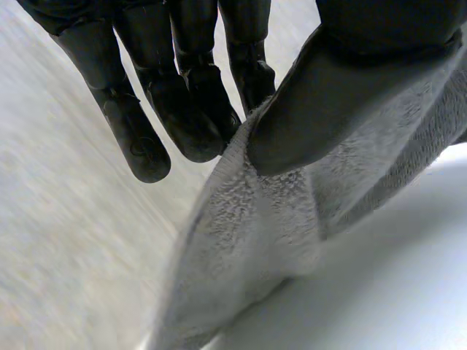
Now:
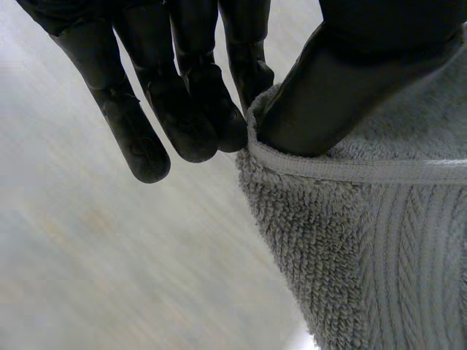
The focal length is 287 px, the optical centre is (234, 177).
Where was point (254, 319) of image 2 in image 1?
[91, 309]
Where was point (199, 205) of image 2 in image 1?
[52, 192]
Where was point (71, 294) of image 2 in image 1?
out of view
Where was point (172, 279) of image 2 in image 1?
[2, 263]
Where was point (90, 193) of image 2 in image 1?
out of view
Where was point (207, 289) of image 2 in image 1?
[43, 275]
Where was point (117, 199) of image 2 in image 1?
out of view
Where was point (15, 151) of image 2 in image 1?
out of view
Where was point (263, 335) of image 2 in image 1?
[98, 325]
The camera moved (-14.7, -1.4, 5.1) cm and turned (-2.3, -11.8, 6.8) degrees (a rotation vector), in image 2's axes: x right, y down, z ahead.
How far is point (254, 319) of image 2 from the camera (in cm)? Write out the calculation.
Same point in image 1: (91, 309)
Lens distortion: small
Without the rotation = (91, 309) rotated by (2.3, 11.8, -6.8) degrees = (175, 298)
Parallax in x = 175 - 254 = -79 px
Pixels from centre = 175 - 234 = -59 px
Depth = (focal length × move right - pixels from centre × move ahead) / parallax = (287 × (-14.7) - (-59) × 5.1) / (-79) = (-4218.9 - (-300.9)) / (-79) = -3918 / (-79) = 49.6 cm
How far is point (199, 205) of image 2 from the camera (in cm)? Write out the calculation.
Same point in image 1: (52, 192)
Lens distortion: small
Without the rotation = (52, 192) rotated by (2.3, 11.8, -6.8) degrees = (128, 196)
Parallax in x = 128 - 199 = -71 px
Pixels from centre = 128 - 234 = -106 px
Depth = (focal length × move right - pixels from centre × move ahead) / parallax = (287 × (-14.7) - (-106) × 5.1) / (-71) = (-4218.9 - (-540.6)) / (-71) = -3678.3 / (-71) = 51.8 cm
